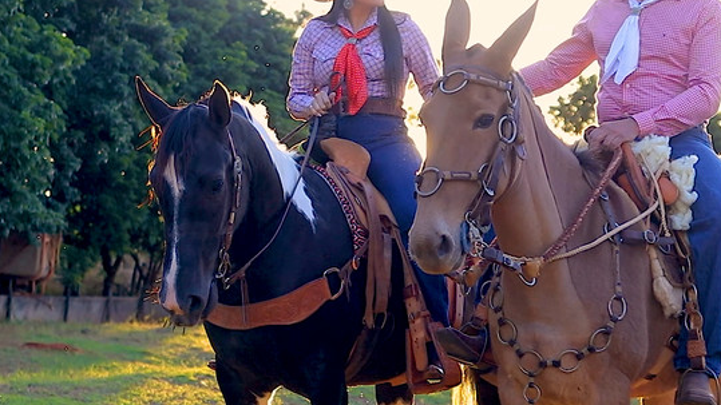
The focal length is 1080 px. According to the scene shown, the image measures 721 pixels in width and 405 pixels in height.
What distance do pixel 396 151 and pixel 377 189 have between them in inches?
9.8

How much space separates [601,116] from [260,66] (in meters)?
30.5

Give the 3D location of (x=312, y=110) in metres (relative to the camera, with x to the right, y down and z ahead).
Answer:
(-0.27, -0.52, 6.02)

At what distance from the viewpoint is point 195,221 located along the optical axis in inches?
181

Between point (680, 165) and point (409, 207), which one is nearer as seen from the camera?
point (680, 165)

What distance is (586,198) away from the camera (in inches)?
185

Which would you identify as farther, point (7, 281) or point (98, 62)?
point (7, 281)

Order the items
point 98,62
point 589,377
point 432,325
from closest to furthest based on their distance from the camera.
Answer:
point 589,377
point 432,325
point 98,62

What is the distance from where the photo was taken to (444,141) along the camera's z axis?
4.02 metres

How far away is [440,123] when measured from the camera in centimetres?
404

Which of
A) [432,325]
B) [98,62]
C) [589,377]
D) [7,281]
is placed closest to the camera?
[589,377]

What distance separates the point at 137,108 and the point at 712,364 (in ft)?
81.4

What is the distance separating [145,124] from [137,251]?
9369 millimetres

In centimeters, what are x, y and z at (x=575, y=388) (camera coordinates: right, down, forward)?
(86, 74, 436)

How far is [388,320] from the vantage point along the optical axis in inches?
225

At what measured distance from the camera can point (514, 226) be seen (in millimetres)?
4379

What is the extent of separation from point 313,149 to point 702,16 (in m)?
2.23

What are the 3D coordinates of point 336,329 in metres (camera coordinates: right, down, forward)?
(-0.12, 0.62, 5.27)

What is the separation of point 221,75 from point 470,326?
98.3 feet

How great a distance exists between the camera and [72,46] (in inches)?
906

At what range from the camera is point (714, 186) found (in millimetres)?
4941

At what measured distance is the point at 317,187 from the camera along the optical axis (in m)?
5.59
